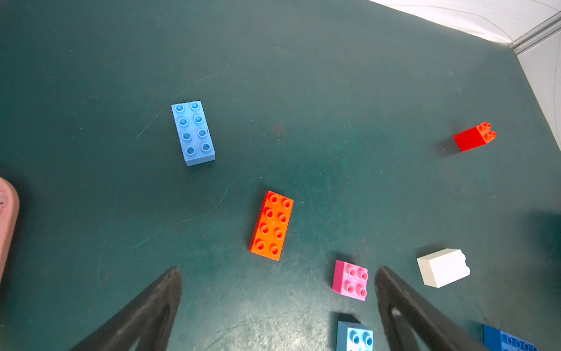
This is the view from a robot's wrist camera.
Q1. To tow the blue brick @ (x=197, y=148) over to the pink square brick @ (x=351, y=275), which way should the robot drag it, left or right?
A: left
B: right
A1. B

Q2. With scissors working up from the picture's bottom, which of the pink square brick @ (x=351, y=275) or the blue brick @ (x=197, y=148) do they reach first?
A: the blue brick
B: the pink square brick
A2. B

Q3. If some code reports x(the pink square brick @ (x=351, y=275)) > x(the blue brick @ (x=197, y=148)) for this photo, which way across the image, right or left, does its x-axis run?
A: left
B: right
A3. B

